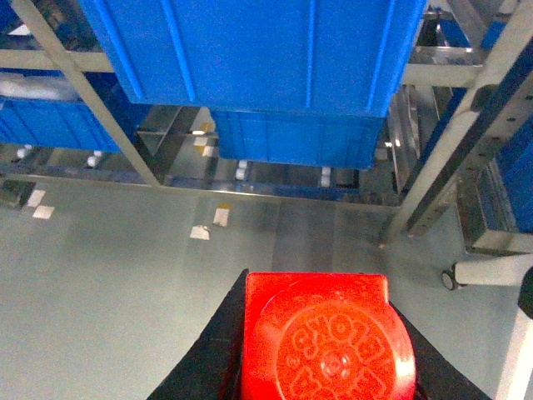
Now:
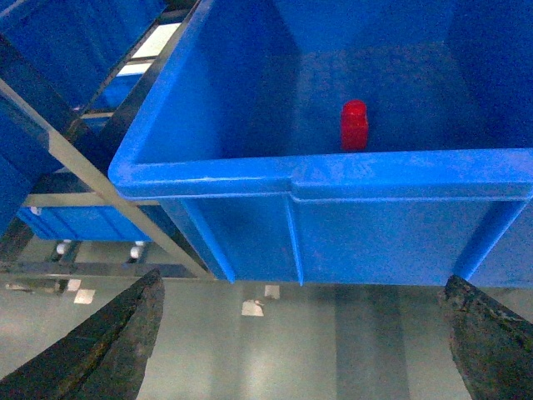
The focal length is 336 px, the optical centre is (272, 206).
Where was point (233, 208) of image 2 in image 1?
out of view
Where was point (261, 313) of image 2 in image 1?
[207, 237]
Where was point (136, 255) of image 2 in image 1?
[93, 163]
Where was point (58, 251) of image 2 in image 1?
[18, 155]
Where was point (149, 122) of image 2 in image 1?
out of view
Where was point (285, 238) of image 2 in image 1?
[168, 34]
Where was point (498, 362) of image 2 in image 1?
on the gripper
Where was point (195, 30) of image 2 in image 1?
out of view
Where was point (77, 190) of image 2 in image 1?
[27, 47]
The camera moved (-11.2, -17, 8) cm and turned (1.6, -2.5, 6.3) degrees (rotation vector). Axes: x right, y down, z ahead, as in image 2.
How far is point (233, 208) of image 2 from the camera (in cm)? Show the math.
Match in image 1: out of view, so can't triangulate
Estimated depth ≈ 22.4 cm
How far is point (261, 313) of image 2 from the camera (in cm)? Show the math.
Match in image 1: (207, 237)
Lens distortion: small
Corrected for the turn = (207, 237) rotated by (-1.6, 2.5, -6.3) degrees = (226, 252)
Shift in y = 252 − 313 = -61 px
Pixels from centre = 252 − 206 = 46 px
Depth = (focal length × move down − pixels from centre × move ahead) / shift = (336 × (-17) − 46 × 8) / (-61) = (-5712 − 368) / (-61) = -6080 / (-61) = 99.7 cm
